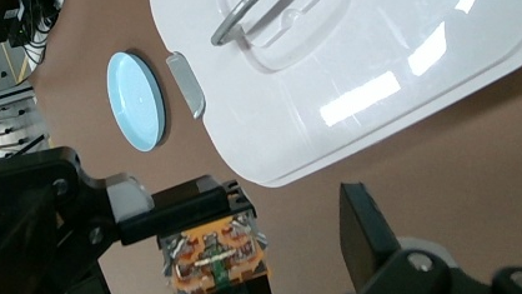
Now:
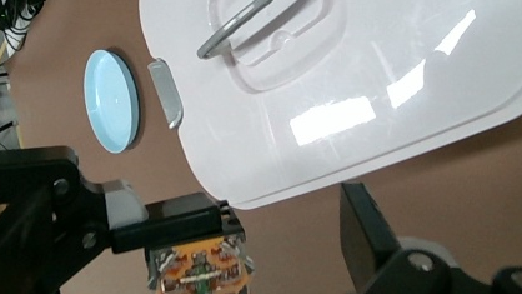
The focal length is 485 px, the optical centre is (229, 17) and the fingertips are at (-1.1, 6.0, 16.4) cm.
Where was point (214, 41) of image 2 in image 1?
[225, 27]
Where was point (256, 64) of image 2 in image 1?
[270, 44]
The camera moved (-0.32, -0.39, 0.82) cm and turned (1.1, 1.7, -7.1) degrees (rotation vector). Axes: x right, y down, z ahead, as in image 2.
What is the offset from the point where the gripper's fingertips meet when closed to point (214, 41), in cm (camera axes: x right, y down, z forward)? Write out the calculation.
Same point in image 1: (225, 27)
Lens distortion: small
Without the rotation = (225, 27) rotated by (-1.1, -1.7, 7.1) degrees = (209, 35)
Parallax in y = 35 - 41 = -6 px, too small to triangulate
Depth ~ 32.9 cm
Right of the camera = (x - centre x) * depth / focal length = (214 - 229) * 32.9 / 485 = -1.0 cm
Down from the camera = (y - centre y) * depth / focal length = (41 - 17) * 32.9 / 485 = 1.6 cm
Offset = (right, down, depth) - fingertips = (-1.0, 1.6, 32.9) - (-1.1, 6.0, 16.4) = (0.1, -4.4, 16.5) cm
Between the fingers? no
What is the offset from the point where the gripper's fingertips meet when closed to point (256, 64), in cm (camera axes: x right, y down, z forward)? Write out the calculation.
Same point in image 1: (270, 44)
Lens distortion: small
Without the rotation = (270, 44) rotated by (-1.1, -1.7, 7.1) degrees = (251, 57)
Parallax in y = 57 - 64 = -7 px, too small to triangulate
Depth ~ 35.8 cm
Right of the camera = (x - centre x) * depth / focal length = (256 - 229) * 35.8 / 485 = 2.0 cm
Down from the camera = (y - centre y) * depth / focal length = (64 - 17) * 35.8 / 485 = 3.5 cm
Offset = (right, down, depth) - fingertips = (2.0, 3.5, 35.8) - (-1.1, 6.0, 16.4) = (3.1, -2.5, 19.4) cm
Between the fingers? no
